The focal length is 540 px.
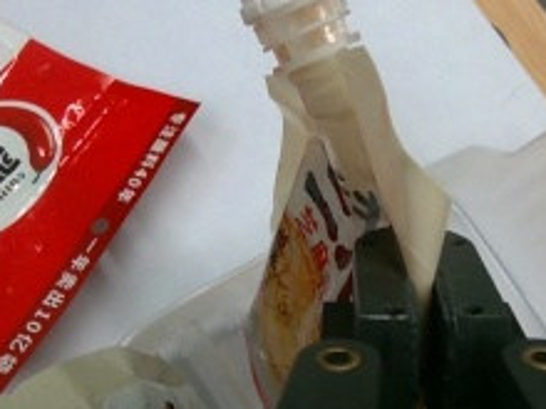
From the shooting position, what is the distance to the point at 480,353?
0.235ft

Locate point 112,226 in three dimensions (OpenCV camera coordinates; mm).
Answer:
(-70, 10, 254)

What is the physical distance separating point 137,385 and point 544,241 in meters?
0.23

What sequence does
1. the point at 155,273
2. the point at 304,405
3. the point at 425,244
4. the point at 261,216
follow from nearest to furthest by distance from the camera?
1. the point at 304,405
2. the point at 425,244
3. the point at 155,273
4. the point at 261,216

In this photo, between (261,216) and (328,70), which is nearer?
(328,70)

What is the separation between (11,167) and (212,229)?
0.314 feet

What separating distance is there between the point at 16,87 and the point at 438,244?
0.27m

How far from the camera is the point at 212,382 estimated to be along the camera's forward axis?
0.814 ft

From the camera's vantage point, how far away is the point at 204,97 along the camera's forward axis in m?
0.32

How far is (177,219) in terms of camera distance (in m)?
0.28

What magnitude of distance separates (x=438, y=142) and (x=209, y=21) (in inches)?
6.21

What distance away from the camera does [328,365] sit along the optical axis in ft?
0.22

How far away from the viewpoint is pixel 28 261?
250 mm

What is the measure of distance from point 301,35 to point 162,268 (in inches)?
7.82

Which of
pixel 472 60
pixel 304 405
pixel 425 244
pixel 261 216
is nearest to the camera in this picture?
pixel 304 405

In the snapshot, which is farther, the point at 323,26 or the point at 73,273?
the point at 73,273

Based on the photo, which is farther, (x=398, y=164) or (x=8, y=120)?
(x=8, y=120)

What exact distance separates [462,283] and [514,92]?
330 millimetres

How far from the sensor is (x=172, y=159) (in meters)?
0.30

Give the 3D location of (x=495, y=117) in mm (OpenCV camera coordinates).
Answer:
(151, -60, 353)

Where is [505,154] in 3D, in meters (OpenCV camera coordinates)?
(0.122, -0.027, 0.270)

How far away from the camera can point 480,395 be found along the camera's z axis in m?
0.07

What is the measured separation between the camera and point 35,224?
0.849 feet
